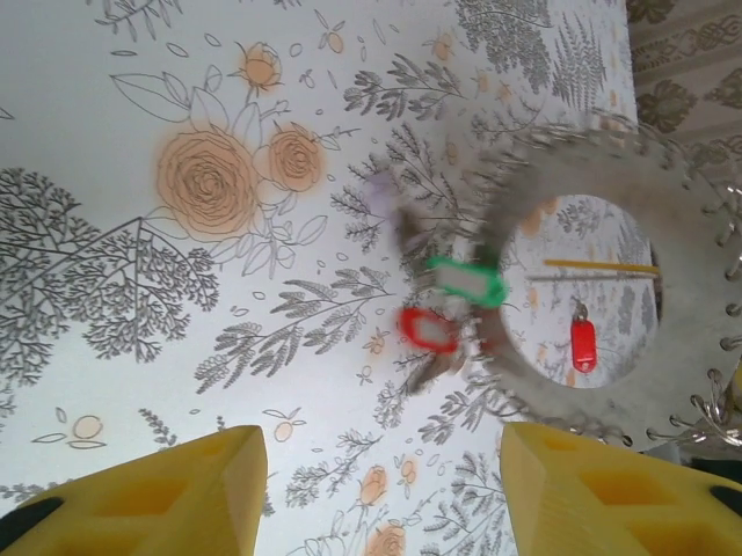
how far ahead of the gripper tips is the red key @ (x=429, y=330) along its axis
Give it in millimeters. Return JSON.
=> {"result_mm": 138}
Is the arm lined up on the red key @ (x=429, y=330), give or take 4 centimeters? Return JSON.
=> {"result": false}
